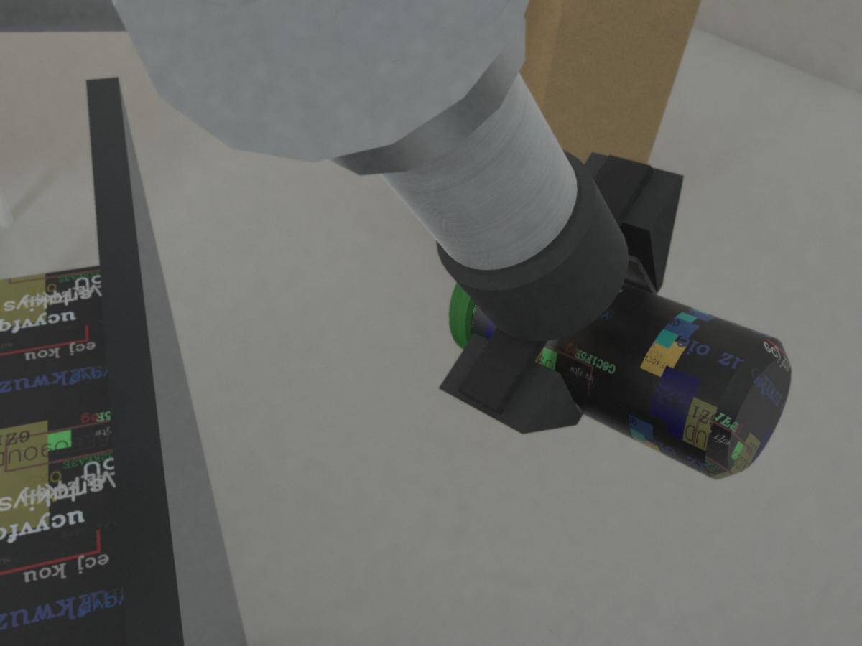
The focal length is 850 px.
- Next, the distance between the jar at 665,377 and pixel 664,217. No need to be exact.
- ~0.06 metres
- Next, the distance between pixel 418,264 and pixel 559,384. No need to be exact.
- ~1.49 metres
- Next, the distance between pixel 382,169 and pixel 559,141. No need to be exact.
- ~1.45 metres
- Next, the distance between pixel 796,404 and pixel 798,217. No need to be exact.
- ~0.58 metres
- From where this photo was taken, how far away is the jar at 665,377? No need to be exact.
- Approximately 0.34 metres.
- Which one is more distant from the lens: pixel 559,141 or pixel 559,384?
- Pixel 559,141 is more distant.
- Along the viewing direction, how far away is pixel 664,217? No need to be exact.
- About 0.34 metres from the camera.
